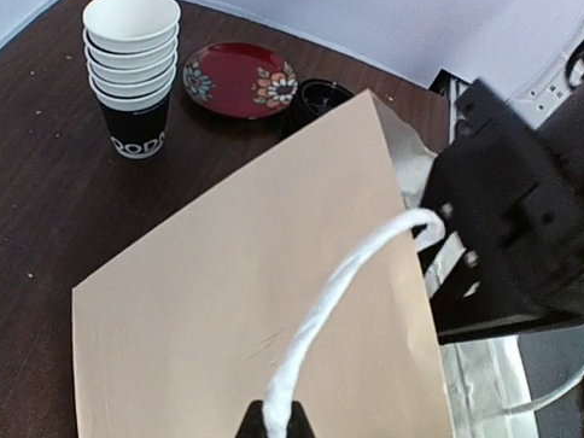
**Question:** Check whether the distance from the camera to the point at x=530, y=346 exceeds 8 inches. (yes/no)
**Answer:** yes

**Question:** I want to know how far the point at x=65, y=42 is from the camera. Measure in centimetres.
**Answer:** Maybe 51.3 centimetres.

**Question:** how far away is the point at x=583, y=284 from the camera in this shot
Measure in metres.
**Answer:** Roughly 0.098 metres.

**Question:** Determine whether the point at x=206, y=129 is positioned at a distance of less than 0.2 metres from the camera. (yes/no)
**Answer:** no

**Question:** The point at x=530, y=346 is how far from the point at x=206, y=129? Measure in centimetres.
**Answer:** That's roughly 48.8 centimetres.

